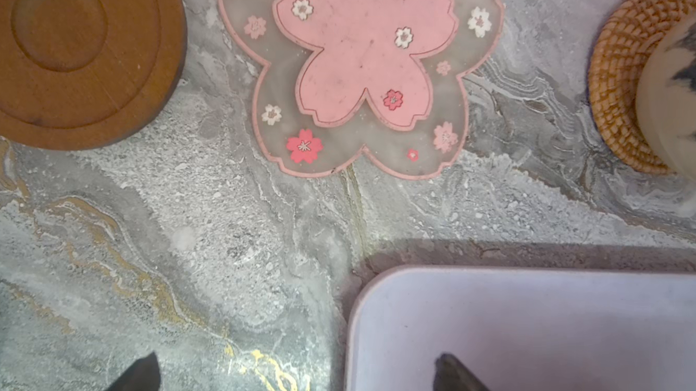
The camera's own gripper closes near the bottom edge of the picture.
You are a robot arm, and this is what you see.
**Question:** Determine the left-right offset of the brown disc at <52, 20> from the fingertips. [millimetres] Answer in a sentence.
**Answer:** Measured sideways from the fingers, the position of the brown disc at <52, 20> is 112 millimetres left.

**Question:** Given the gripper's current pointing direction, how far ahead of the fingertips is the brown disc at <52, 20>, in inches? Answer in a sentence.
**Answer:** Counting only the direction the gripper points, the brown disc at <52, 20> is ahead of the jaw tips by 4.4 inches.

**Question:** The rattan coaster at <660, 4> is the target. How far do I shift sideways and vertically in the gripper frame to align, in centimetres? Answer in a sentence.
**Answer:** The alignment correction needed for the rattan coaster at <660, 4> in the gripper's frame is 20.4 centimetres right and 7.9 centimetres up.

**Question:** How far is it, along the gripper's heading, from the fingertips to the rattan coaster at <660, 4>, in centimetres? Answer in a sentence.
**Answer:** In the pointing direction, the distance still to close between the jaws and the rattan coaster at <660, 4> is 15.3 centimetres.

